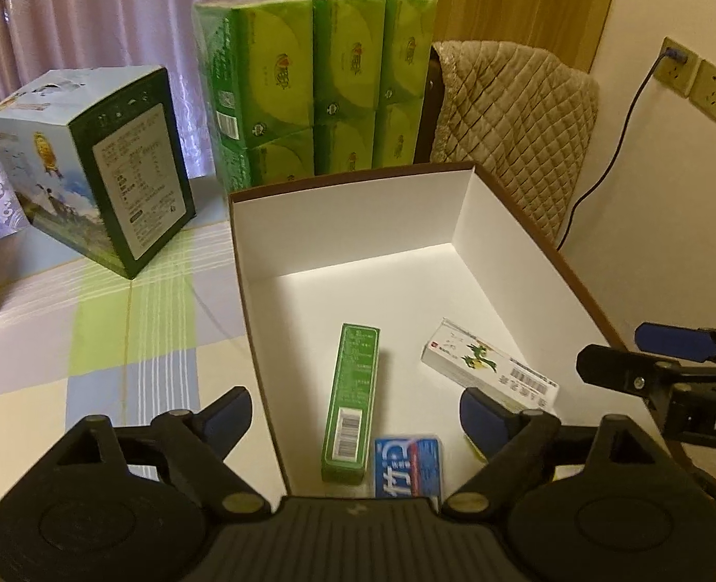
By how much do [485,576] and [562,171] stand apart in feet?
2.652

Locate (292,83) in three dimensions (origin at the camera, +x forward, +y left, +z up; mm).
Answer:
(311, 59, 188)

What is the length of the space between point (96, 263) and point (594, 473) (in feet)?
1.664

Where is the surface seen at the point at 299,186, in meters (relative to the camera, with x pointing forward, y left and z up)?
(0.325, 0.051, 0.091)

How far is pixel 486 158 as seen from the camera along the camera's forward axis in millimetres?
584

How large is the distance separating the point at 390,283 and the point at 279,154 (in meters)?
0.176

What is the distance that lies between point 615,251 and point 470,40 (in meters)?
0.525

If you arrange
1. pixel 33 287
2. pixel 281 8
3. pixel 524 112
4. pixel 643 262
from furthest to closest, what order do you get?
1. pixel 643 262
2. pixel 524 112
3. pixel 33 287
4. pixel 281 8

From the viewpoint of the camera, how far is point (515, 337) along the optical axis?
14.56 inches

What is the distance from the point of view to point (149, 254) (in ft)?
1.314

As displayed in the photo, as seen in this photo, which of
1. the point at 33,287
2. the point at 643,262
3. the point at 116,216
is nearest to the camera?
the point at 116,216

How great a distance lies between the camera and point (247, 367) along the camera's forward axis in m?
0.336

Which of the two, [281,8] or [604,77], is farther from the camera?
[604,77]

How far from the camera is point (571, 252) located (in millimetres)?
811

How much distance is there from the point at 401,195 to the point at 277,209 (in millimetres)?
122

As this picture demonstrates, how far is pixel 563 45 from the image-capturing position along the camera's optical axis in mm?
531

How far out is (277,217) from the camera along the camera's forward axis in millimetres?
341

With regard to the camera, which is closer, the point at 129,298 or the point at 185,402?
the point at 185,402

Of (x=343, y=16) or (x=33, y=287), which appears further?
(x=33, y=287)

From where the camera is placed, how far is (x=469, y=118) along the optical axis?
1.754 ft

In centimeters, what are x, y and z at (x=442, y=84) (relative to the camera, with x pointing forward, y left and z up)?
(46.6, -11.5, 28.3)

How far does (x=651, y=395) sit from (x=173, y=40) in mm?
1370

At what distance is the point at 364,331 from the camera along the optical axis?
30.0 cm
